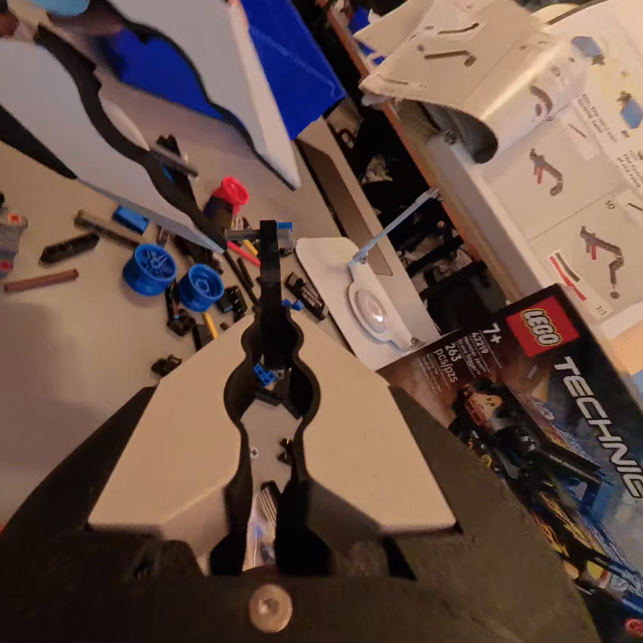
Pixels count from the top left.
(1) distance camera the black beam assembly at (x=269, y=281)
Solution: 14.2 cm
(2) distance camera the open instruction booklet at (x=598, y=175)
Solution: 39.4 cm
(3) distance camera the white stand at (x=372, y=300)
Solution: 49.4 cm
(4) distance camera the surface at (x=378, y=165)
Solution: 252.5 cm
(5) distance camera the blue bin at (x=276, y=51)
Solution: 39.9 cm
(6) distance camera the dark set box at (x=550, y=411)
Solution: 25.8 cm
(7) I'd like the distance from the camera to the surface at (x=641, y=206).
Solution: 38.9 cm
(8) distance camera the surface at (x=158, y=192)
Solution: 14.2 cm
